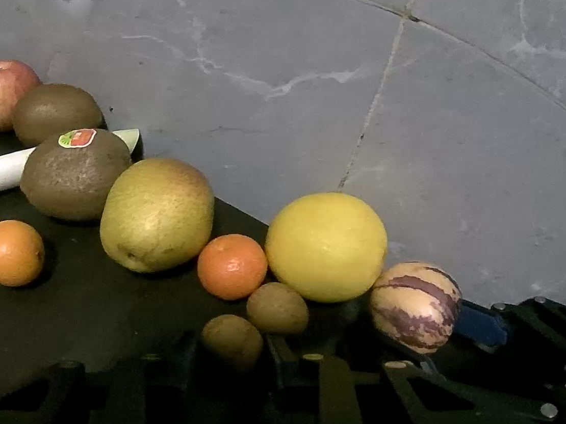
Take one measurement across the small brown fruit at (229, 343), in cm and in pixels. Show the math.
Real size ≈ 2.0 cm
Opposite edges: (219, 358), (248, 320)
Size in pixels = sqrt((248 - 219)^2 + (358 - 320)^2) = 48 px
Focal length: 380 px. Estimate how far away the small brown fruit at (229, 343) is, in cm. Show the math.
Distance from the camera = focal length * real size / size in pixels = 380 * 2.0 / 48 = 15.8 cm
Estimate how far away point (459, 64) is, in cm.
12.2
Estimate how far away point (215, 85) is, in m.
0.193
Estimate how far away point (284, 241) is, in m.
0.172
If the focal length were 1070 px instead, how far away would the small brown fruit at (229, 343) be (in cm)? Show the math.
Distance from the camera = focal length * real size / size in pixels = 1070 * 2.0 / 48 = 44.6 cm
